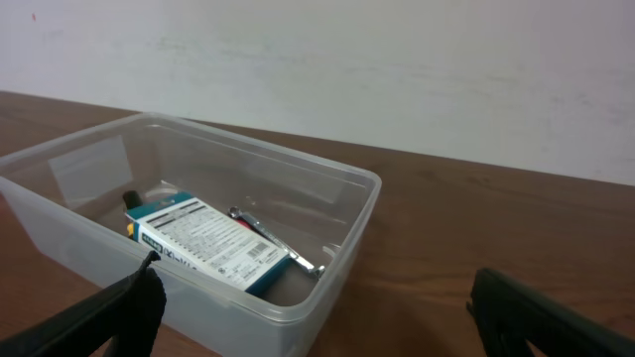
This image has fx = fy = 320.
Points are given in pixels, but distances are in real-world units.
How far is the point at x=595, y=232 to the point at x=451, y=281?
0.256 meters
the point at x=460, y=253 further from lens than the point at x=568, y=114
no
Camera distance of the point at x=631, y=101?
0.495 meters
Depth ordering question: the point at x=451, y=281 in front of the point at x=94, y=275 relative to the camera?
no
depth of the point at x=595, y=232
0.430 meters
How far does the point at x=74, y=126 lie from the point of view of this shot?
0.594 meters
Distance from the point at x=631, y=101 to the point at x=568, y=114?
0.082 meters
